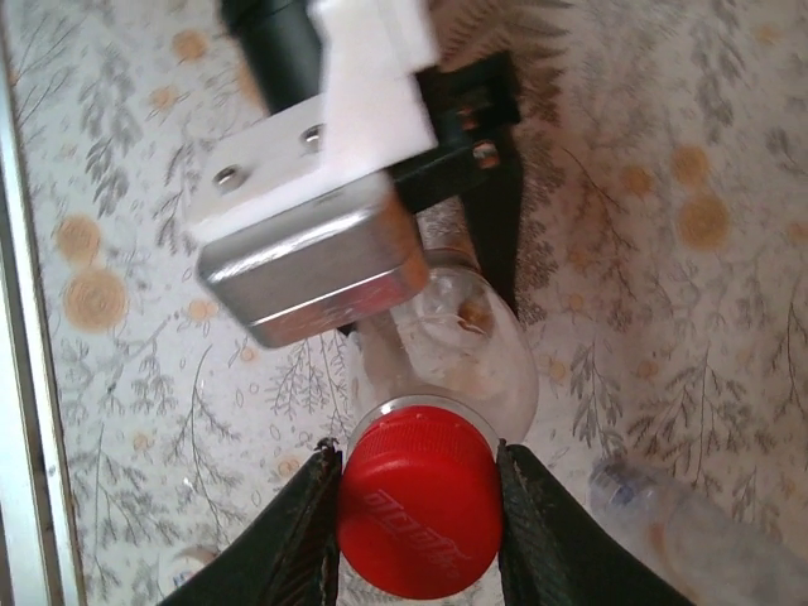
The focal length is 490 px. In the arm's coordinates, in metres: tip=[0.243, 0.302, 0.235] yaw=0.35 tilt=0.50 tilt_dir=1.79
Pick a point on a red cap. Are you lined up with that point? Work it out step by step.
Red cap: pixel (419, 523)
Spot straight below the gripper: (416, 472)
Gap right in the picture: about 0.000 m
Gap up in the picture: about -0.005 m
Picture right, in the arm's axes = (cos(yaw), sin(yaw)) = (cos(0.35), sin(0.35)) = (0.939, 0.343)
Picture up, in the arm's axes = (-sin(yaw), cos(yaw)) = (-0.343, 0.939)
Move = gap right * picture right + gap up * picture up = 0.000 * (0.939, 0.343) + (-0.005) * (-0.343, 0.939) = (0.002, -0.005) m
New position = tip + move = (0.243, 0.302) + (0.002, -0.005) = (0.245, 0.297) m
Length of the move = sqrt(0.002^2 + (-0.005)^2) = 0.005 m
Lined up (within 0.02 m)? 0.005 < 0.02, so yes
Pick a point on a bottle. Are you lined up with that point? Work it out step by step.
Bottle: pixel (716, 558)
Spot straight below the gripper: (416, 472)
Gap right in the picture: about 0.138 m
Gap up in the picture: about -0.075 m
Picture right, in the arm's axes = (cos(yaw), sin(yaw)) = (cos(0.35), sin(0.35)) = (0.939, 0.343)
Picture up, in the arm's axes = (-sin(yaw), cos(yaw)) = (-0.343, 0.939)
Move = gap right * picture right + gap up * picture up = 0.138 * (0.939, 0.343) + (-0.075) * (-0.343, 0.939) = (0.155, -0.023) m
New position = tip + move = (0.243, 0.302) + (0.155, -0.023) = (0.398, 0.279) m
Length of the move = sqrt(0.155^2 + (-0.023)^2) = 0.157 m
Lined up (within 0.02 m)? 0.157 >= 0.02, so no
